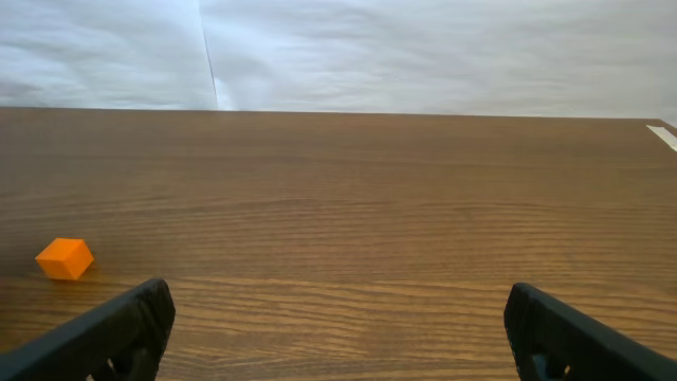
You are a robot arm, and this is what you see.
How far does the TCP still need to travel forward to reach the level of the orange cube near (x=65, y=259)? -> 5.3 in
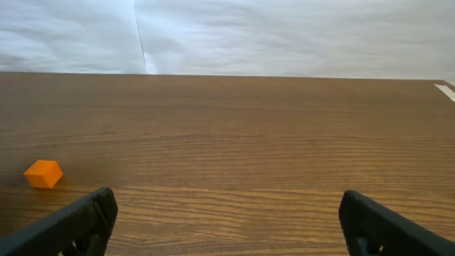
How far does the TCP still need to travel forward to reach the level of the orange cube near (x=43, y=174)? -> 5.3 in
